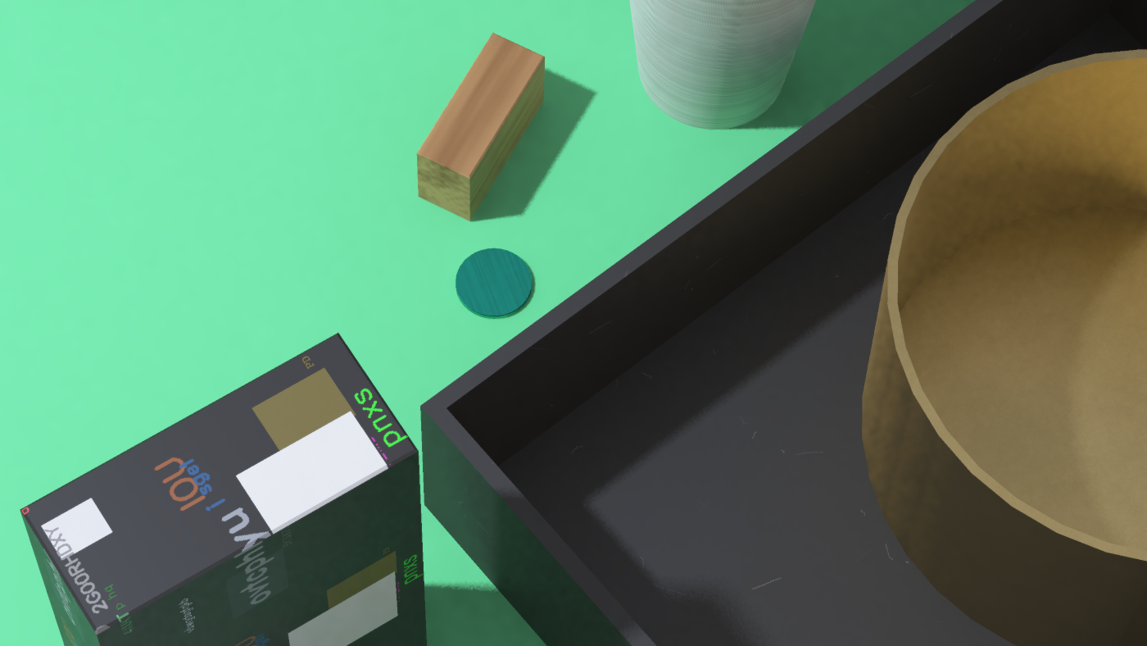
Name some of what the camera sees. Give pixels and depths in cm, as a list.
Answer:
- block (481, 126): 105.0 cm

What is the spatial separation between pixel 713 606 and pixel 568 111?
18.4cm

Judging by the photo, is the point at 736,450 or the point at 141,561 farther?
the point at 736,450

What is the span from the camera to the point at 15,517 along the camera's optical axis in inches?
40.10

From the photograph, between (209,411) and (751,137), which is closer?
(209,411)

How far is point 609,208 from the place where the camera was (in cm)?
107.3

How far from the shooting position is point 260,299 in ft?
3.46

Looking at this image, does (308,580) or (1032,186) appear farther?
(1032,186)

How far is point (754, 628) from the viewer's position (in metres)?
1.00

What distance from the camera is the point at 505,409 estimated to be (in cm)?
99.3

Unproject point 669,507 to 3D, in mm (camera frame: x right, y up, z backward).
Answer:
(30, -58, -1023)

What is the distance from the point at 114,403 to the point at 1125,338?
12.86 inches

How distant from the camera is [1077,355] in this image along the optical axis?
104.6cm

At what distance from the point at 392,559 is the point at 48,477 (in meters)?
0.18

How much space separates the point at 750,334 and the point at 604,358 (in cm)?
5.7

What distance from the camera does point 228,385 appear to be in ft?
3.41

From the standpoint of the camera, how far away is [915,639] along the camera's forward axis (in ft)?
3.30

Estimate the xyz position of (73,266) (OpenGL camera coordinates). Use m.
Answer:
(-0.163, 0.019, -1.058)
